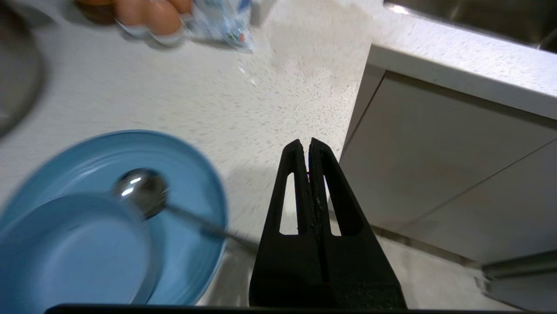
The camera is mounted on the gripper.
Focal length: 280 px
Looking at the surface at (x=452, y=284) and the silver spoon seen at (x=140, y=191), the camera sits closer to the silver spoon seen at (x=140, y=191).
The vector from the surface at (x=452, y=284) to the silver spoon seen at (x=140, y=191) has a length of 121.0cm.
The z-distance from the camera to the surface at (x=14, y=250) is 22.1cm.
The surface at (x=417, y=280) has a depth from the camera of 107.6cm.
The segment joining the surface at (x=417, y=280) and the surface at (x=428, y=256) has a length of 11.0cm.
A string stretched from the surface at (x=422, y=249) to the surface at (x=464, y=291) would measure 20.0cm.
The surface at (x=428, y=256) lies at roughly 111.9cm from the camera.
